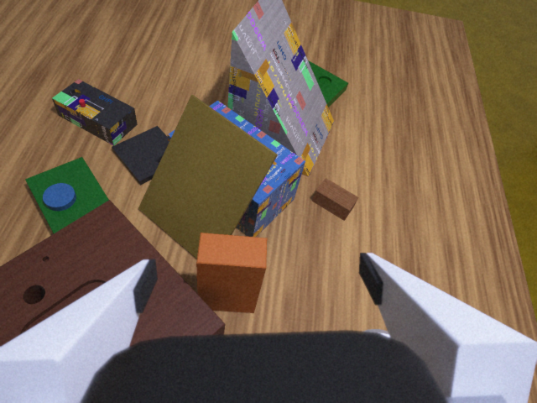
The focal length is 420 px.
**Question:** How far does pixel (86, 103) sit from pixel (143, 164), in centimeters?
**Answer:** 11 centimeters

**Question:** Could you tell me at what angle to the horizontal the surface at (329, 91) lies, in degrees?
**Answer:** 0°

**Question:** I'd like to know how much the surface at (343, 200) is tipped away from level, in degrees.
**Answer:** 1°

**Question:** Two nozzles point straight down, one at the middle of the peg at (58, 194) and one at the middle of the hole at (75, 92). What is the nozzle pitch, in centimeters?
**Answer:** 15 centimeters

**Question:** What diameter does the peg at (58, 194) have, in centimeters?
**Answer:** 3 centimeters

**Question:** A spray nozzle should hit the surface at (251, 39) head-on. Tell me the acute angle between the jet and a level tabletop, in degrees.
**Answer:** 35°

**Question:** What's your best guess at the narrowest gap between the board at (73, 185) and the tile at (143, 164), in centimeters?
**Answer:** 4 centimeters

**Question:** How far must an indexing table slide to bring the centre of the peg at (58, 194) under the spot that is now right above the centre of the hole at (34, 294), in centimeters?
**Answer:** 13 centimeters

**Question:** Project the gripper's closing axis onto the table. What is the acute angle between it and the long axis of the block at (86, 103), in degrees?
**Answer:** 31°

